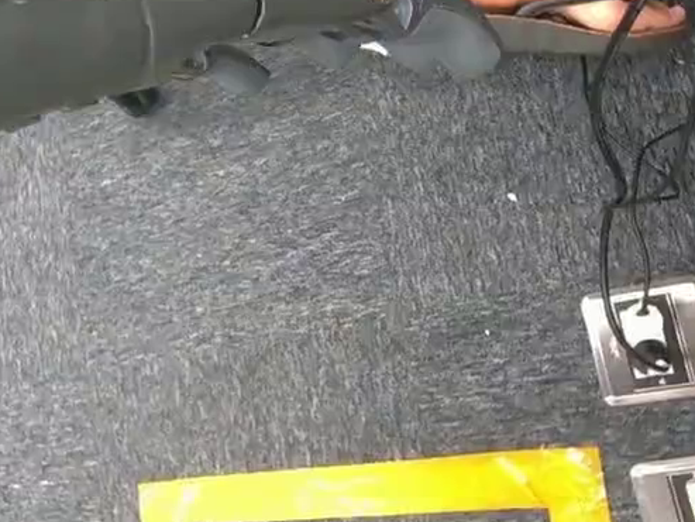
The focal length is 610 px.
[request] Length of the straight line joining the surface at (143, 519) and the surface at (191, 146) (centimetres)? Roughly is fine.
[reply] 50 cm
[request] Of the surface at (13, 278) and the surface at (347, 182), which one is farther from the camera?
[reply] the surface at (13, 278)
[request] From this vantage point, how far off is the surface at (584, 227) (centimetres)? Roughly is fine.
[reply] 63 cm
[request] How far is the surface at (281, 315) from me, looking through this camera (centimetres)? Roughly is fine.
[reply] 75 cm
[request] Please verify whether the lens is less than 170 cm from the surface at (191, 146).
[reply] yes
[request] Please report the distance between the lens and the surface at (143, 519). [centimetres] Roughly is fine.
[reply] 80 cm
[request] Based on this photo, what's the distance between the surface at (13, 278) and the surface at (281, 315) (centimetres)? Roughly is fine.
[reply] 47 cm
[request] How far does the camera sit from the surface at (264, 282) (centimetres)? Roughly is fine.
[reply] 76 cm
